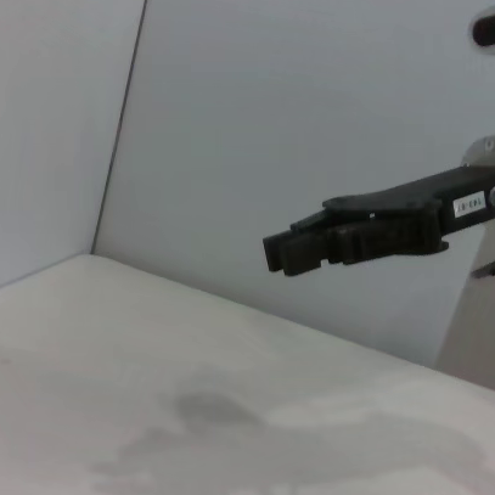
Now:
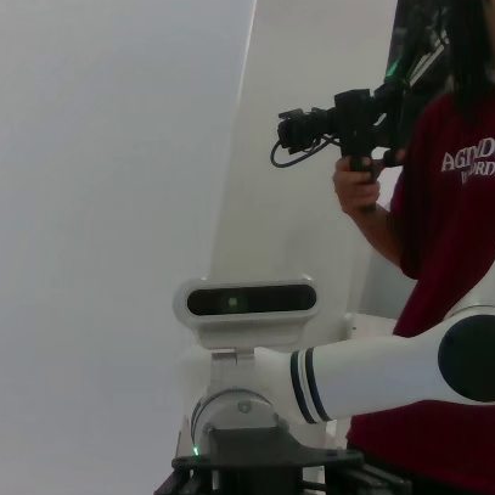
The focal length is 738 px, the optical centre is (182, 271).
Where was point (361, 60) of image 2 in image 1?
out of view
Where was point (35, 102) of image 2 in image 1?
out of view
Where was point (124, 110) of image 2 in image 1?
out of view
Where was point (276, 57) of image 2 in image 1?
out of view
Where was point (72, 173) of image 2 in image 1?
out of view
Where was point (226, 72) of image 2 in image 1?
out of view
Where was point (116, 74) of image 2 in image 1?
out of view
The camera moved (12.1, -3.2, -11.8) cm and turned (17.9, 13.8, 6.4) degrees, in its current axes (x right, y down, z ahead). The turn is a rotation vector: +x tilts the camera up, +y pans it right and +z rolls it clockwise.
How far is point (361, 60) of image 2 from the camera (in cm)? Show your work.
Same point in image 1: out of view, so can't triangulate
Estimated depth ≈ 173.5 cm
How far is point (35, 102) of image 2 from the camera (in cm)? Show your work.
Same point in image 1: out of view, so can't triangulate
Estimated depth ≈ 85.7 cm
